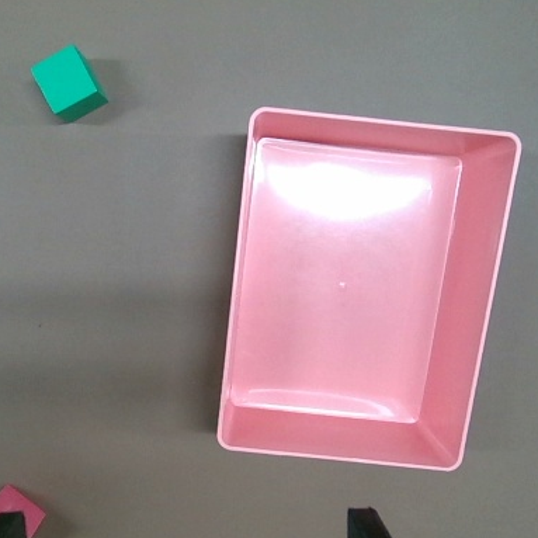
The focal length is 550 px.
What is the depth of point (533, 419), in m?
0.626
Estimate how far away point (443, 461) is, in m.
0.541
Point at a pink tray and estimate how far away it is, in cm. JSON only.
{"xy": [368, 247], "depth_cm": 59.3}
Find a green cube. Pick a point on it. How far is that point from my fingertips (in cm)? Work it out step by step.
Where the fingertips would meet: pixel (188, 517), depth ≈ 16.4 cm
Green cube: pixel (66, 79), depth ≈ 52.5 cm
Ahead = object depth - fingertip depth = 52.5 - 16.4 = 36.1 cm
Right of the fingertips ≈ -14.2 cm
Down from the fingertips ≈ -29.4 cm
Distance = √(ahead² + right² + down²) = √(36.1² + (-14.2)² + (-29.4)²) = 48.7 cm
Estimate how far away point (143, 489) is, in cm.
65.7
